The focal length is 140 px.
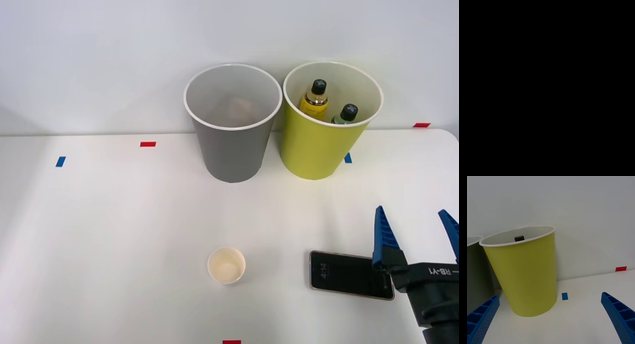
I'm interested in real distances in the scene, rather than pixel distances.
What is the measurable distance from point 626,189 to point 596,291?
1.118 ft

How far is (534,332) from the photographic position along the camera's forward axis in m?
0.349

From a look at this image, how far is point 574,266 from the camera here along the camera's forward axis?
538 mm

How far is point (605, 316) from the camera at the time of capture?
0.364m

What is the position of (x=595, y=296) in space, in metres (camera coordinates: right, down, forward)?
(0.143, 0.116, 0.441)

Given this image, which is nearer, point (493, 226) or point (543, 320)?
point (543, 320)

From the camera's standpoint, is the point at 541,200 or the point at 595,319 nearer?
the point at 595,319

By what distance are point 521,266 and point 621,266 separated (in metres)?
0.423

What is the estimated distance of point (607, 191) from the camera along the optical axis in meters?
0.424

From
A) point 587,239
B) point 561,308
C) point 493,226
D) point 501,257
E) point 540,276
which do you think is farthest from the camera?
point 587,239

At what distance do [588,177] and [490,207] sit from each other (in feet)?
1.036

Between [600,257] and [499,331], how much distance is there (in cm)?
41.6

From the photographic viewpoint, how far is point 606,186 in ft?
1.374

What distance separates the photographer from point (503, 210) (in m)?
0.438

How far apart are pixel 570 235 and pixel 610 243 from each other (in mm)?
153

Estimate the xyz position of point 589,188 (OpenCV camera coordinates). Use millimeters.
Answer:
(119, -221, 419)

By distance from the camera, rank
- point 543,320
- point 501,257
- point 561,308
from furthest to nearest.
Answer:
point 561,308 > point 543,320 > point 501,257

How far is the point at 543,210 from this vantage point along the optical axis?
1.449 ft

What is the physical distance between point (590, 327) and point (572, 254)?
0.841ft

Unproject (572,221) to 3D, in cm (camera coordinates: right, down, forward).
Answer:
(7.2, -13.0, 46.0)

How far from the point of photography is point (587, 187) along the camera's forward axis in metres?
0.418

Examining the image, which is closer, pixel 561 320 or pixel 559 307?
pixel 561 320

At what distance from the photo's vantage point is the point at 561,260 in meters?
0.525
